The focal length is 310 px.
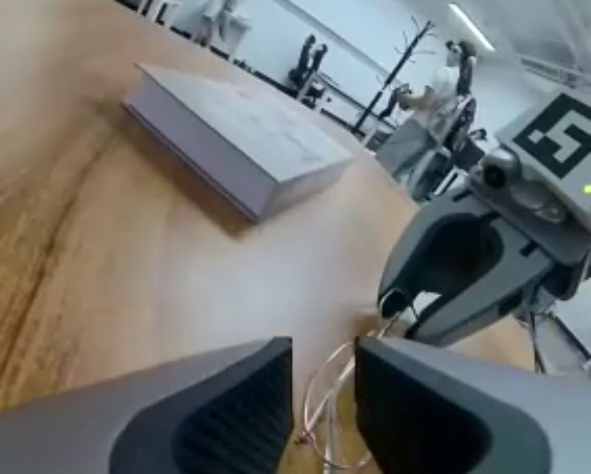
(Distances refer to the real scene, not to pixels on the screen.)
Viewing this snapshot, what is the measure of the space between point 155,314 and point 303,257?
0.416ft

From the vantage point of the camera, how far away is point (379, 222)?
0.414m

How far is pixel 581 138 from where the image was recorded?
0.143 meters

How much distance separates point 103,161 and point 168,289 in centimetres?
10.3

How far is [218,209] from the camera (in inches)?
8.80

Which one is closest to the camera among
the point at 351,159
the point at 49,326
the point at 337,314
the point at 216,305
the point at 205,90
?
the point at 49,326

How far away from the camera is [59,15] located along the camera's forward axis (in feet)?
1.061

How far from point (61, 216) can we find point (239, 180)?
124mm

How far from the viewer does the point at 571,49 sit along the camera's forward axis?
10.362ft

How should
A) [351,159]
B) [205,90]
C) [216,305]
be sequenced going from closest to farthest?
[216,305], [205,90], [351,159]

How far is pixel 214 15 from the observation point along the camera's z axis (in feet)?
12.131

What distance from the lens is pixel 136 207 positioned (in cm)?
17.6

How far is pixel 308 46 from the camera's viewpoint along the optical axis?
191.17 inches

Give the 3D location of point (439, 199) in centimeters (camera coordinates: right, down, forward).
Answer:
(11.5, -2.8, 23.5)

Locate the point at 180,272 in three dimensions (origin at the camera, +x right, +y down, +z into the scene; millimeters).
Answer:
(-59, 19, 162)

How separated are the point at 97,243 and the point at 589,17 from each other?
542.5 centimetres

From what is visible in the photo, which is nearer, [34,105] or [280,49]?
[34,105]

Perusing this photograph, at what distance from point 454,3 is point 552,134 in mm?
5784

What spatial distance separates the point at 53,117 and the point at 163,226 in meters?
0.117

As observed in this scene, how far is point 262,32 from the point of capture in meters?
4.723

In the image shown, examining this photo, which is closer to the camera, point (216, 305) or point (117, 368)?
point (117, 368)

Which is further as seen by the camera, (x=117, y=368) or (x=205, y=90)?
(x=205, y=90)

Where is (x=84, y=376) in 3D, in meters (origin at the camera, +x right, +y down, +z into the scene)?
(-0.073, 0.050, 0.098)
